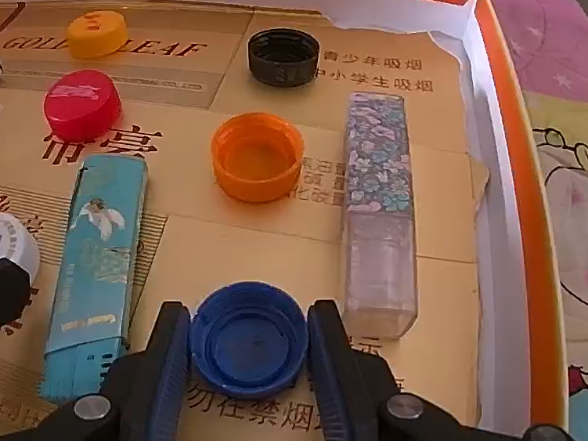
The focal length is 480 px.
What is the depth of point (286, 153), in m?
0.16
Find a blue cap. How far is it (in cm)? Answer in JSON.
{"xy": [247, 334], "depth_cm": 12.3}
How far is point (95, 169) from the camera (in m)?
0.15
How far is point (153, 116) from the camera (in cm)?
18.3
